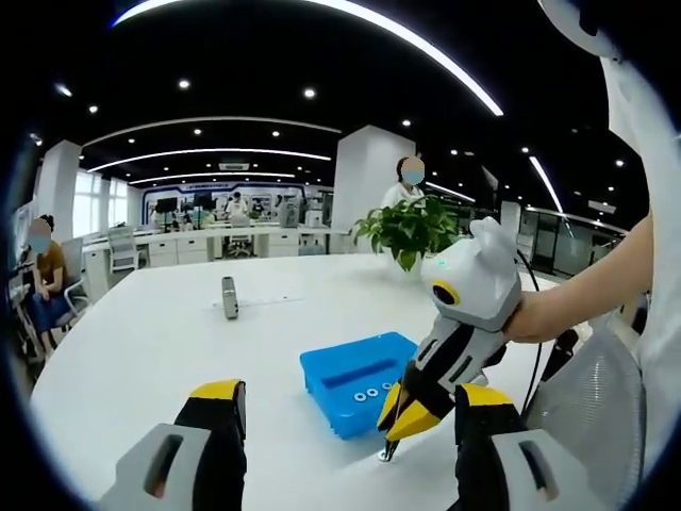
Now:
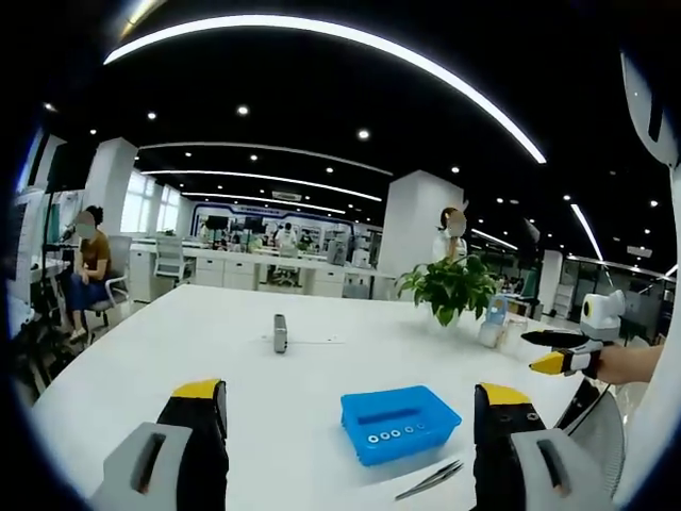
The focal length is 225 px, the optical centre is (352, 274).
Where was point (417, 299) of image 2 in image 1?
[375, 246]
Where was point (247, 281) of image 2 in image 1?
[201, 258]
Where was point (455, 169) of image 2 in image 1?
[407, 122]
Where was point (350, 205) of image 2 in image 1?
[299, 168]
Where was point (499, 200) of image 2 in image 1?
[453, 152]
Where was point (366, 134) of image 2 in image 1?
[312, 93]
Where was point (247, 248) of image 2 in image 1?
[199, 226]
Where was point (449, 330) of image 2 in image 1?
[412, 276]
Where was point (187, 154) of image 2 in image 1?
[131, 141]
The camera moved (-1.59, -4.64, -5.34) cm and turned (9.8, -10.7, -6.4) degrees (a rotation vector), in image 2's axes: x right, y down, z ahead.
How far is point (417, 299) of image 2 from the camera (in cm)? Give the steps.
Same point in image 1: (375, 246)
Lens distortion: small
Without the rotation = (375, 246) rotated by (-9.8, 10.7, 6.4) degrees = (419, 290)
Disparity in y = 290 - 299 = -9 px, too small to triangulate
Depth by eye ≈ 89.3 cm
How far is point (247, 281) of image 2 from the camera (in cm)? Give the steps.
Same point in image 1: (201, 258)
Lens distortion: too large to triangulate
Depth by eye ≈ 247.7 cm
